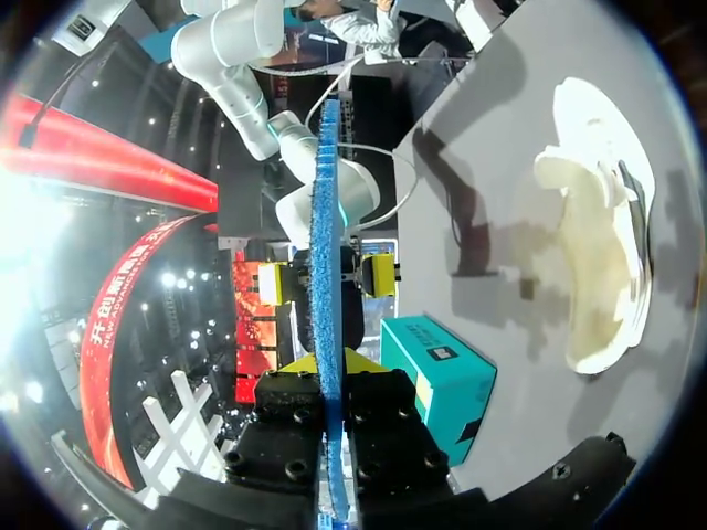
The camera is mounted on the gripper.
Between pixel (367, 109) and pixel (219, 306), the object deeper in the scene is pixel (219, 306).
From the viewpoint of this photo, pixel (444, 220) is 0.5 m away.
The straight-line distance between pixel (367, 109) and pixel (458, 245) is 2.4 m.
